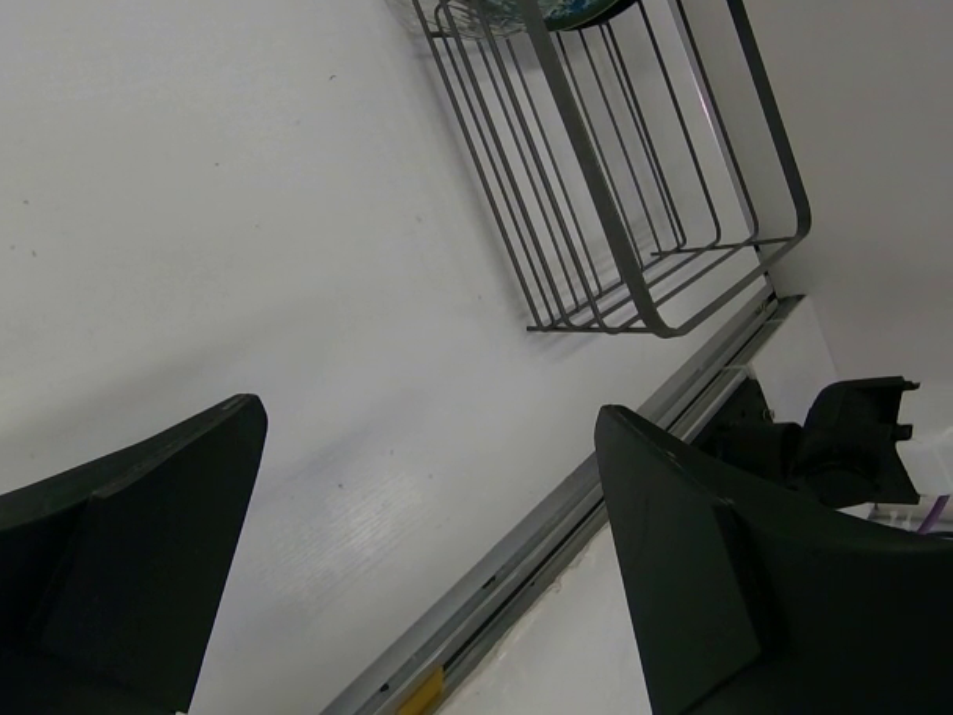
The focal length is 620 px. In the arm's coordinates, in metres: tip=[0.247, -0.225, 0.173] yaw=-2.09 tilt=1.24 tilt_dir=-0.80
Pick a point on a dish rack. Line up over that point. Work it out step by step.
Dish rack: at (561, 94)
Spot straight below the gripper: (207, 451)
Gap right in the image ≈ 0.110 m
Gap up in the image ≈ 0.168 m
Image right, in the arm's axes = (cos(yaw), sin(yaw)) = (cos(-2.09), sin(-2.09)) = (-0.496, -0.868)
Image up, in the arm's axes = (-sin(yaw), cos(yaw)) = (0.868, -0.496)
Move = gap right × image right + gap up × image up = 0.110 × (-0.496, -0.868) + 0.168 × (0.868, -0.496) = (0.091, -0.179) m
Goal = tip + move = (0.247, -0.225) + (0.091, -0.179) = (0.338, -0.404) m
Distance to move = √(0.091² + (-0.179)²) = 0.201 m
Lined up before moving (within 0.02 m)? 0.201 ≥ 0.02, so no
